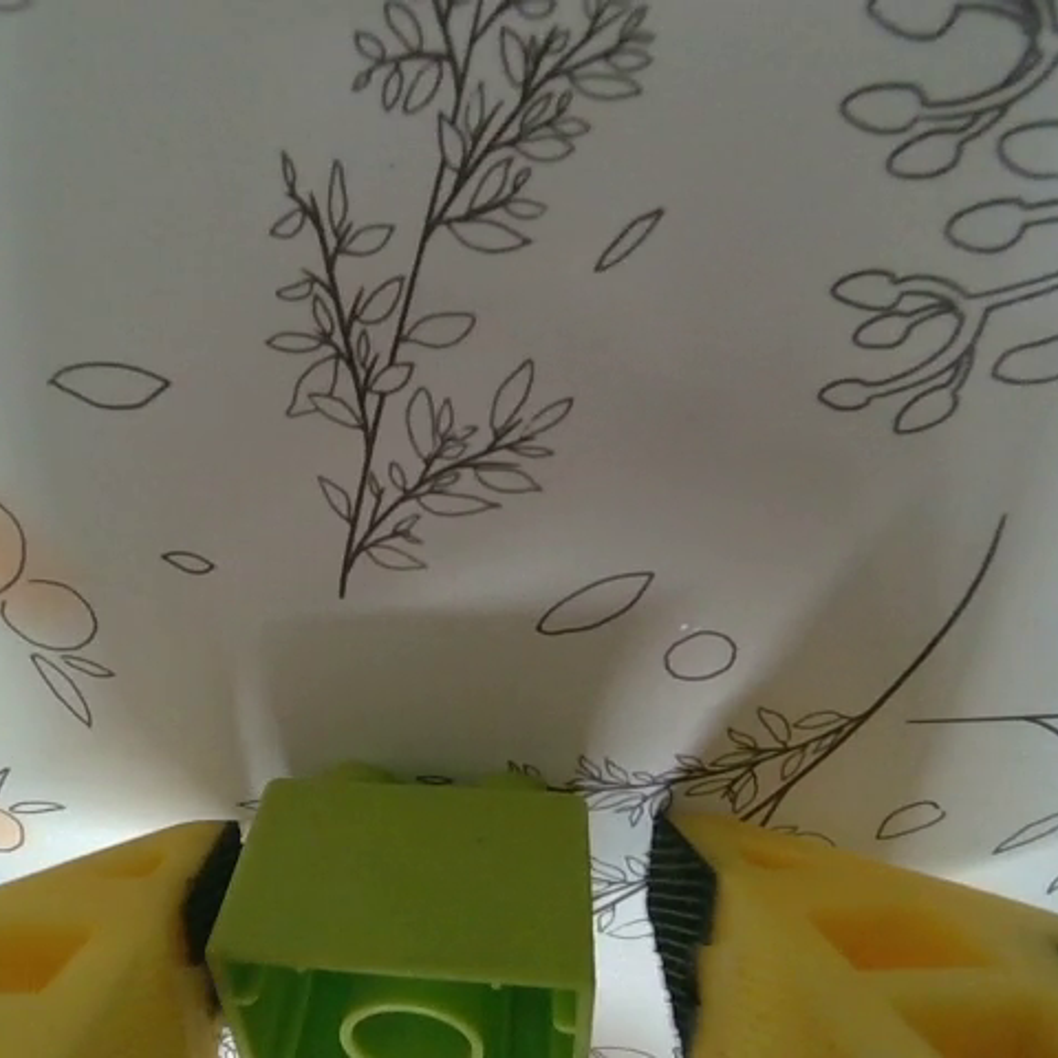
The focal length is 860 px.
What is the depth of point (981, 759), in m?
0.08
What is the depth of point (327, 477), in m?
0.07
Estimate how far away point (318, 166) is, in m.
0.06
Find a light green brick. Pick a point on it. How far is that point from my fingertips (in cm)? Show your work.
Where the fingertips would meet: at (451, 856), depth: about 9.3 cm
Light green brick: at (402, 882), depth: about 7.5 cm
Forward = object depth - fingertip depth = 7.5 - 9.3 = -1.8 cm
Right of the fingertips: about -0.5 cm
Down from the fingertips: about -0.5 cm
Straight-line distance = sqrt(forward^2 + right^2 + down^2) = sqrt((-1.8)^2 + (-0.5)^2 + (-0.5)^2) = 1.9 cm
